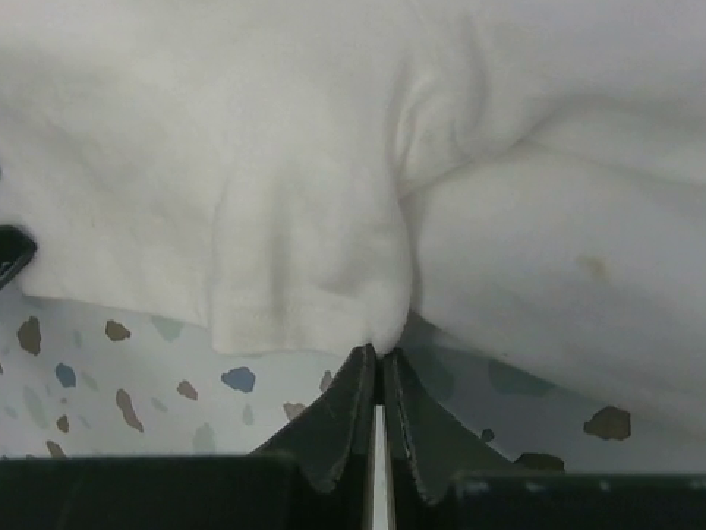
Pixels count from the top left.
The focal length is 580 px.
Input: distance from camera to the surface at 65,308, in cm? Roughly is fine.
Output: 24 centimeters
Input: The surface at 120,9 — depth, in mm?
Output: 156 millimeters
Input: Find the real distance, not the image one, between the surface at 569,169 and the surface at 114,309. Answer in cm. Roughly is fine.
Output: 17 centimeters
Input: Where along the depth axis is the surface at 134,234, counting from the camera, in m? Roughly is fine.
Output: 0.19 meters
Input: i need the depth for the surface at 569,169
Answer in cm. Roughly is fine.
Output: 11 centimeters
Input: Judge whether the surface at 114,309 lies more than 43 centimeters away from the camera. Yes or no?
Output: no
